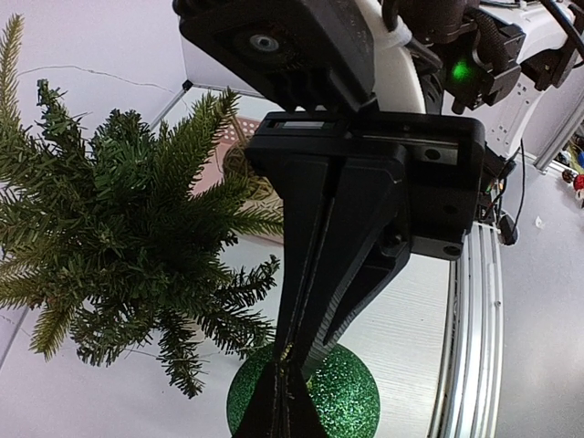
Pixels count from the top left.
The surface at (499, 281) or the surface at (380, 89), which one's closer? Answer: the surface at (380, 89)
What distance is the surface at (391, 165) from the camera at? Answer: around 101 mm
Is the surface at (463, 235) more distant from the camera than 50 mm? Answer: yes
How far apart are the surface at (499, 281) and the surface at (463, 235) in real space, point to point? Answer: around 498 mm
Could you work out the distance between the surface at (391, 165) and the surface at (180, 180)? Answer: around 150 mm
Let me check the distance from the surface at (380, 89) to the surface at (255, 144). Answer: around 58 mm
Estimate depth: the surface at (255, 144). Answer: around 134 mm
